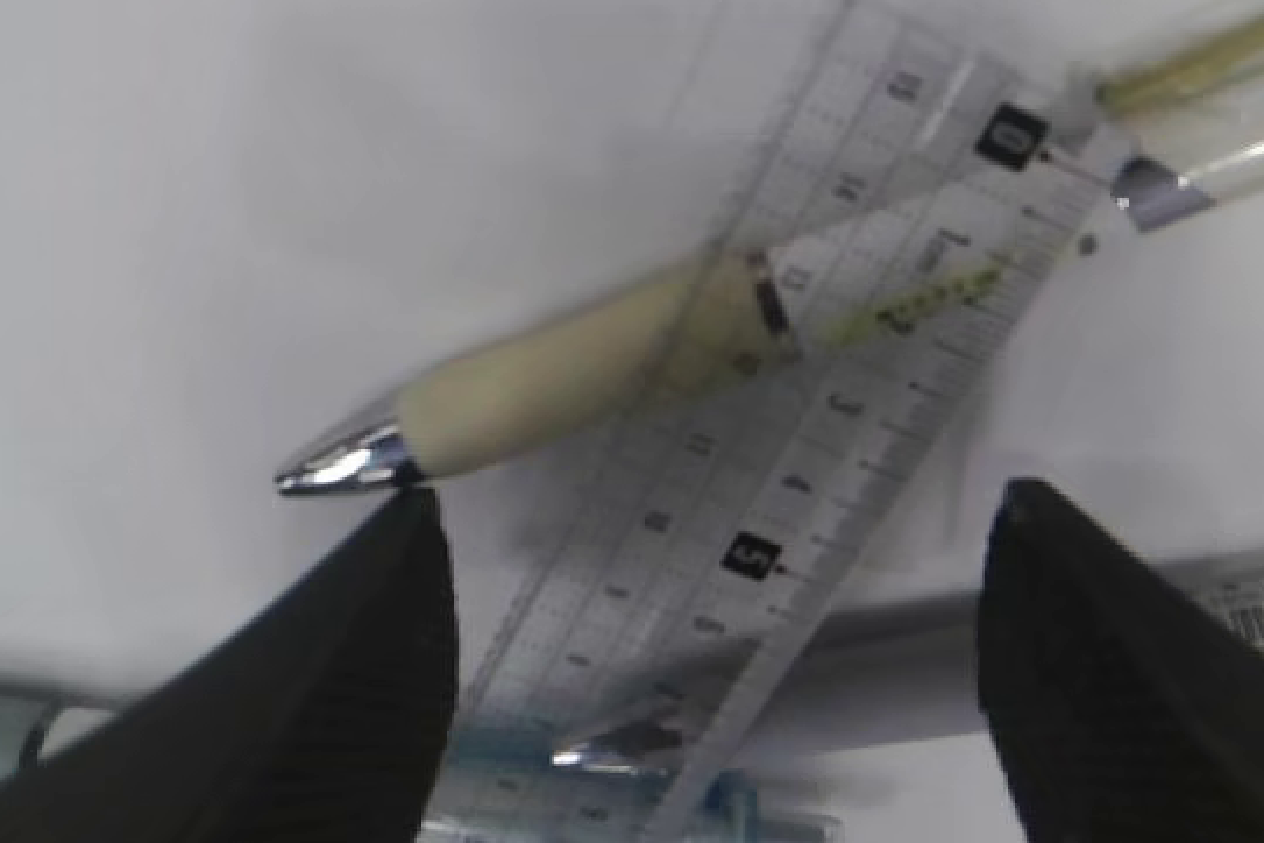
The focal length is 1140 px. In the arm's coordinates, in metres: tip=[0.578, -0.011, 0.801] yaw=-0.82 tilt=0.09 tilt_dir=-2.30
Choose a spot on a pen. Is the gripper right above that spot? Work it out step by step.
Pen: pixel (606, 373)
Spot straight below the gripper: (713, 519)
Offset right in the image: about -0.010 m
Offset up in the image: about 0.019 m
Image right, in the arm's axes = (cos(yaw), sin(yaw)) = (cos(-0.82), sin(-0.82)) = (0.682, -0.731)
Image up, in the arm's axes = (-sin(yaw), cos(yaw)) = (0.731, 0.682)
Move = offset right * image right + offset up * image up = -0.010 * (0.682, -0.731) + 0.019 * (0.731, 0.682) = (0.007, 0.020) m
New position = tip + move = (0.578, -0.011) + (0.007, 0.020) = (0.585, 0.009) m
Distance to move = sqrt(0.007^2 + 0.020^2) = 0.021 m
Lined up (within 0.02 m)? 0.021 >= 0.02, so no
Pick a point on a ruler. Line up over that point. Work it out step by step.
Ruler: pixel (836, 464)
Spot straight below the gripper: (713, 519)
Offset right in the image: about 0.012 m
Offset up in the image: about 0.010 m
Image right, in the arm's axes = (cos(yaw), sin(yaw)) = (cos(-0.82), sin(-0.82)) = (0.682, -0.731)
Image up, in the arm's axes = (-sin(yaw), cos(yaw)) = (0.731, 0.682)
Move = offset right * image right + offset up * image up = 0.012 * (0.682, -0.731) + 0.010 * (0.731, 0.682) = (0.015, -0.002) m
New position = tip + move = (0.578, -0.011) + (0.015, -0.002) = (0.593, -0.013) m
Distance to move = sqrt(0.015^2 + (-0.002)^2) = 0.015 m
Lined up to begin with (within 0.02 m)? 0.015 < 0.02, so yes
